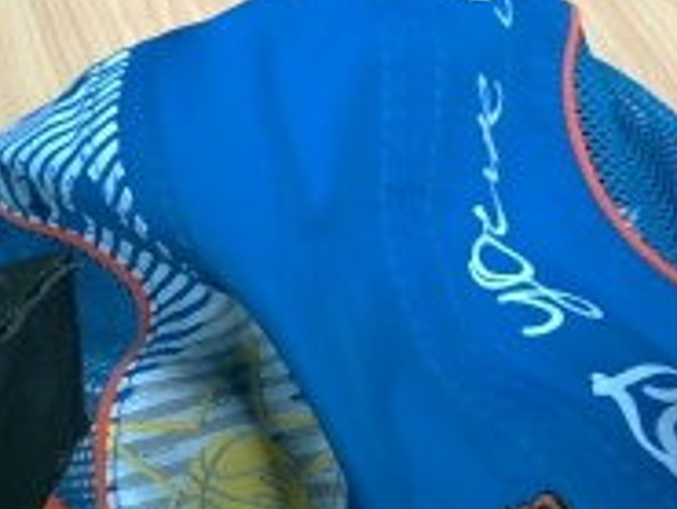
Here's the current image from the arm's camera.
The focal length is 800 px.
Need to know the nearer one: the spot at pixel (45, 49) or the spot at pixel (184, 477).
the spot at pixel (184, 477)
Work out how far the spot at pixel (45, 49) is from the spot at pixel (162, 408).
355 millimetres
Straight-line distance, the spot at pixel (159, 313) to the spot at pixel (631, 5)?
429 millimetres
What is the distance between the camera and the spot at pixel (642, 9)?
466 millimetres
